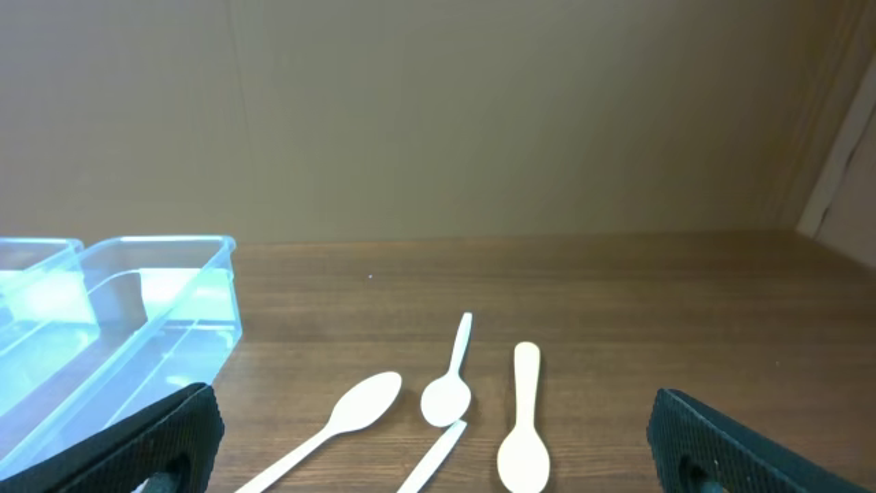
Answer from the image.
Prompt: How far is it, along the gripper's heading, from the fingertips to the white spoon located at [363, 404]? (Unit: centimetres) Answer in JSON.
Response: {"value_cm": 19.0}

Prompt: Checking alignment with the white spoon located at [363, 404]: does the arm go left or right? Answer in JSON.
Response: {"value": "left"}

